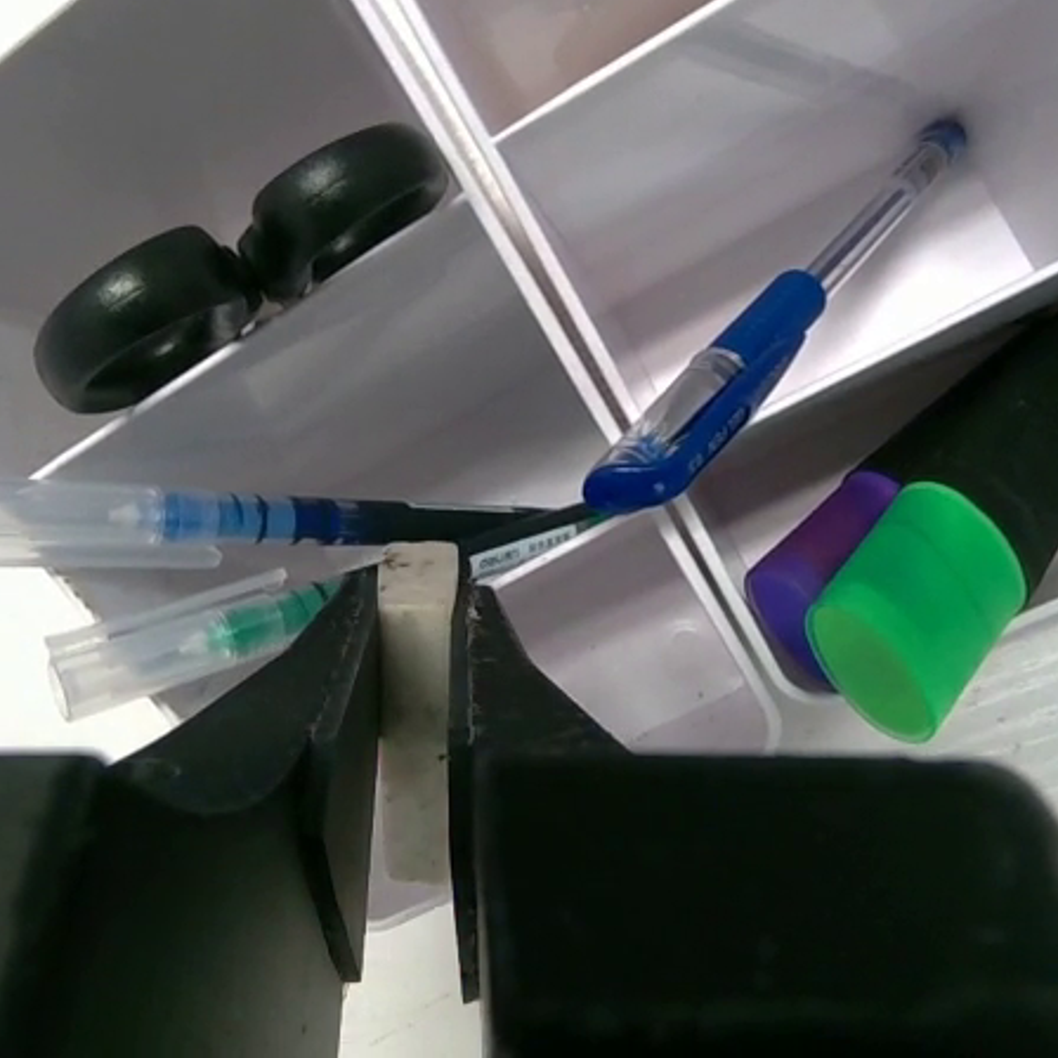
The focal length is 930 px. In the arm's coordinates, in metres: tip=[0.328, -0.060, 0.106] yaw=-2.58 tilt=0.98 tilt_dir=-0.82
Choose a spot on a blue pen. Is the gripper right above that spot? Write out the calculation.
Blue pen: pixel (768, 341)
Where the gripper would land: (534, 588)
Offset right in the image ≈ 0.055 m
Offset up in the image ≈ 0.042 m
Image right, in the arm's axes = (cos(yaw), sin(yaw)) = (cos(-2.58), sin(-2.58)) = (-0.846, -0.533)
Image up, in the arm's axes = (-sin(yaw), cos(yaw)) = (0.533, -0.846)
Move = offset right × image right + offset up × image up = 0.055 × (-0.846, -0.533) + 0.042 × (0.533, -0.846) = (-0.024, -0.065) m
New position = tip + move = (0.328, -0.060) + (-0.024, -0.065) = (0.304, -0.125) m
Distance to move = √((-0.024)² + (-0.065)²) = 0.069 m
Lined up (within 0.02 m)? 0.069 ≥ 0.02, so no
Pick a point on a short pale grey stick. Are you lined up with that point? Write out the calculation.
Short pale grey stick: pixel (419, 702)
Where the gripper would land: (534, 588)
Offset right in the image ≈ 0.006 m, ignoring height (the point only appears left of the landing spot because of the viewpoint)
Offset up in the image ≈ -0.013 m
Image right, in the arm's axes = (cos(yaw), sin(yaw)) = (cos(-2.58), sin(-2.58)) = (-0.846, -0.533)
Image up, in the arm's axes = (-sin(yaw), cos(yaw)) = (0.533, -0.846)
Move = offset right × image right + offset up × image up = 0.006 × (-0.846, -0.533) + (-0.013) × (0.533, -0.846) = (-0.012, 0.008) m
New position = tip + move = (0.328, -0.060) + (-0.012, 0.008) = (0.316, -0.052) m
Distance to move = √((-0.012)² + 0.008²) = 0.014 m
Lined up (within 0.02 m)? 0.014 < 0.02, so yes
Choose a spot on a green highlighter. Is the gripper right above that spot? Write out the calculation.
Green highlighter: pixel (926, 610)
Where the gripper would land: (534, 588)
Offset right in the image ≈ 0.075 m
Offset up in the image ≈ 0.000 m
Image right, in the arm's axes = (cos(yaw), sin(yaw)) = (cos(-2.58), sin(-2.58)) = (-0.846, -0.533)
Image up, in the arm's axes = (-sin(yaw), cos(yaw)) = (0.533, -0.846)
Move = offset right × image right + offset up × image up = 0.075 × (-0.846, -0.533) + 0.000 × (0.533, -0.846) = (-0.063, -0.040) m
New position = tip + move = (0.328, -0.060) + (-0.063, -0.040) = (0.265, -0.100) m
Distance to move = √((-0.063)² + (-0.040)²) = 0.075 m
Lined up (within 0.02 m)? 0.075 ≥ 0.02, so no
